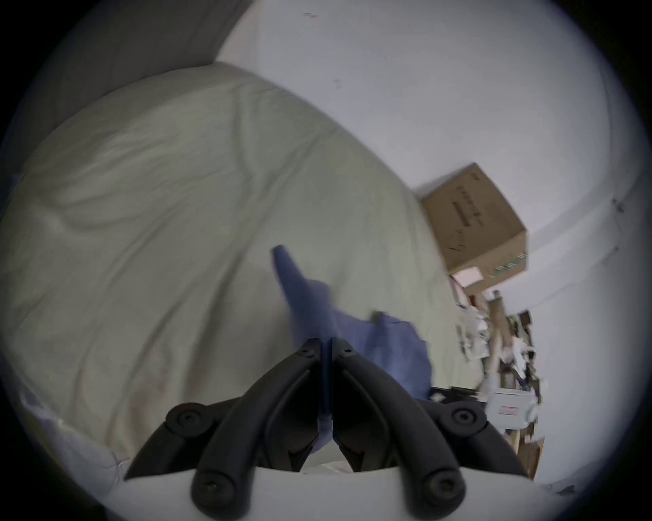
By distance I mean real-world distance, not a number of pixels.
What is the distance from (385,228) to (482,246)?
2.101ft

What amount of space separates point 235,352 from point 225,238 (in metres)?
0.145

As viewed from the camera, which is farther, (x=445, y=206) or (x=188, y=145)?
(x=445, y=206)

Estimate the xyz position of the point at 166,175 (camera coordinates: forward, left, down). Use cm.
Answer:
(20.1, 23.6, -12.7)

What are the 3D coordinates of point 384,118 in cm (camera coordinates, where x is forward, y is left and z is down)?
(80.0, -30.2, -74.5)

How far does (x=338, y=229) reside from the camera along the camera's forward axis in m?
0.403

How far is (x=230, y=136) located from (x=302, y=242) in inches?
11.01

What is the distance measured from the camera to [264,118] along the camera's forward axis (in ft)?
1.410

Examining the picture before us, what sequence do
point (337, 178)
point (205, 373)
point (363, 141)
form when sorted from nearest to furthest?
point (205, 373) < point (337, 178) < point (363, 141)

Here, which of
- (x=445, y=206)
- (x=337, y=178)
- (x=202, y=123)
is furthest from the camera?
(x=445, y=206)

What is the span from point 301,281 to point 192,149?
31.8cm

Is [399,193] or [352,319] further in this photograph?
[399,193]

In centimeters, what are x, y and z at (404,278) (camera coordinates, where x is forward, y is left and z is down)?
(50.3, -21.5, 4.8)

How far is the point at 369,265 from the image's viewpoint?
0.417 meters

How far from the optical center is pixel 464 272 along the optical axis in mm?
873

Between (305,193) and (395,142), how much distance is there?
85.6 centimetres

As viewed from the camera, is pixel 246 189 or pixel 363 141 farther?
pixel 363 141

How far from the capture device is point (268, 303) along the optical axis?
0.778 ft

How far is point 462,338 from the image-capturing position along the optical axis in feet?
2.223

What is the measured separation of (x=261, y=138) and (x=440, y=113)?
38.19 inches

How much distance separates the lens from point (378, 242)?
49.2cm

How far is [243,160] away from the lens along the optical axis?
1.025 ft

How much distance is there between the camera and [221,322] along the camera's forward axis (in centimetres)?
18.7
